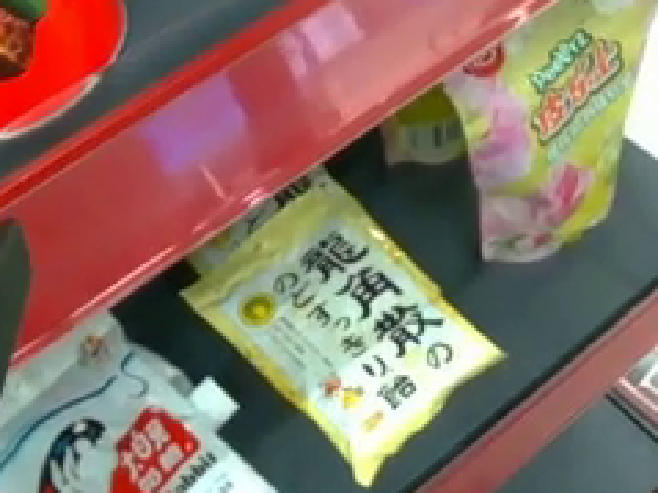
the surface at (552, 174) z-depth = 60.3 cm
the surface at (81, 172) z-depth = 21.3 cm
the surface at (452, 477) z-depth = 58.8 cm
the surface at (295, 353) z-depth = 61.1 cm
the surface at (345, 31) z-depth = 23.6 cm
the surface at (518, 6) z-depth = 26.2 cm
